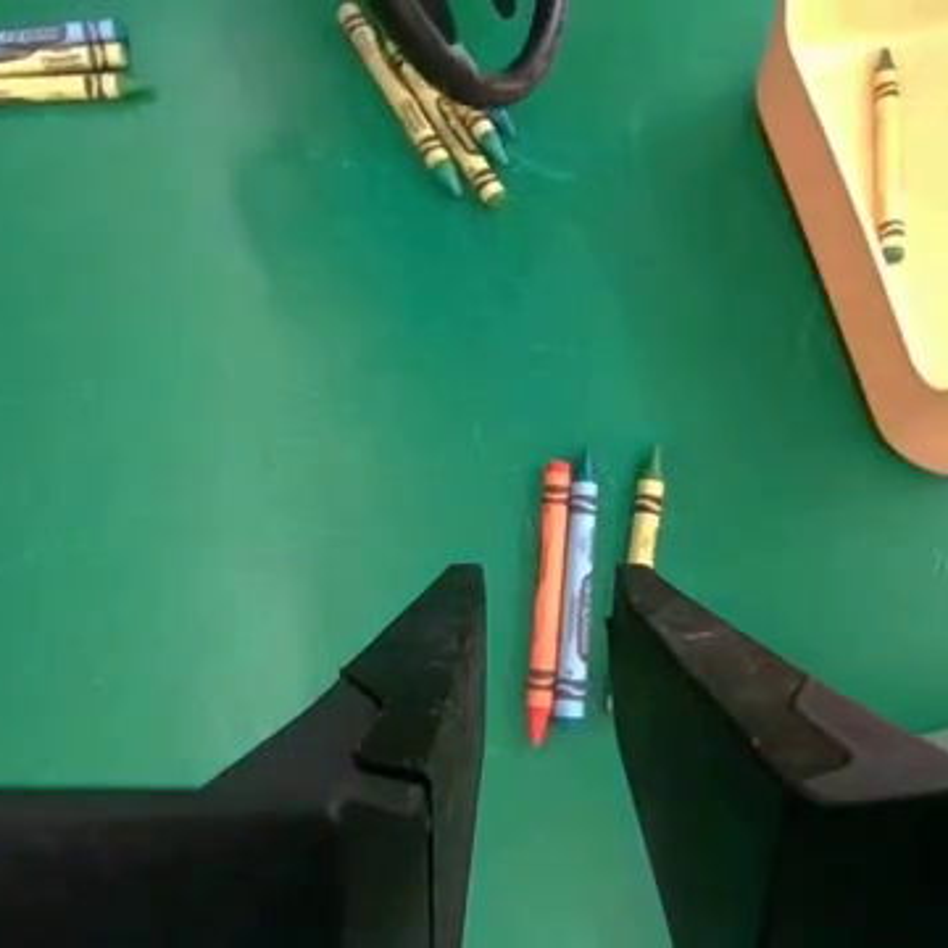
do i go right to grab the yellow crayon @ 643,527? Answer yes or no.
yes
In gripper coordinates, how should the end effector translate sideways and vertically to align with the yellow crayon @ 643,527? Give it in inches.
right 1.7 / down 2.4
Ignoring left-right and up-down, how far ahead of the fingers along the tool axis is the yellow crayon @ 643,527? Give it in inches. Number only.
6.6
